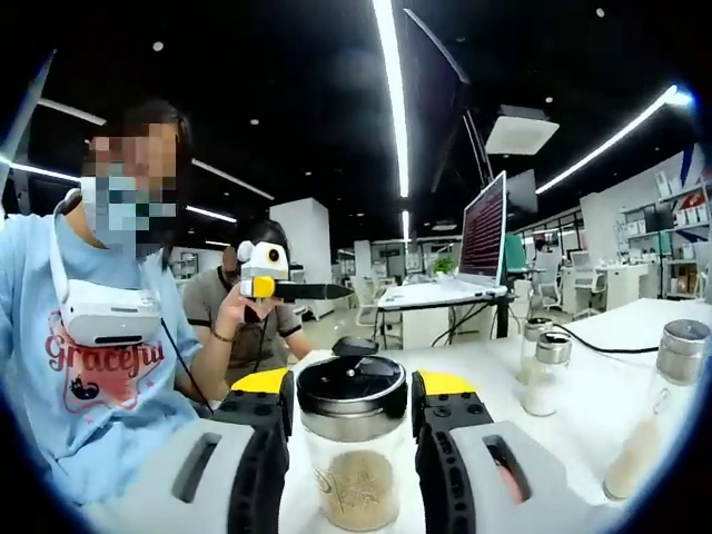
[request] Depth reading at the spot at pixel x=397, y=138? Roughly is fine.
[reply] 2.6 m.
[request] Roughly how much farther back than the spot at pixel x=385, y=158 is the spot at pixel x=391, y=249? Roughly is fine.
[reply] 1.8 m.
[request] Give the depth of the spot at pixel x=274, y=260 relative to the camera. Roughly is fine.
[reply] 0.4 m.
